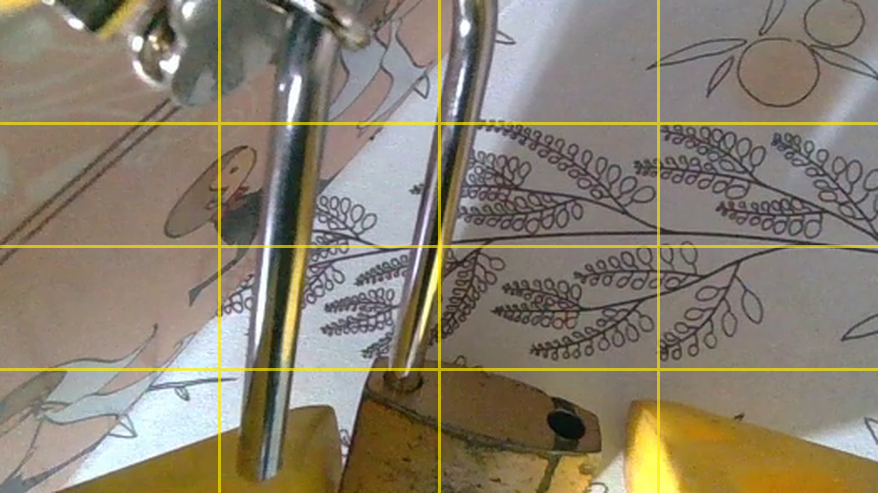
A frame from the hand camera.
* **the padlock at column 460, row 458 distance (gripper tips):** 0.6 in
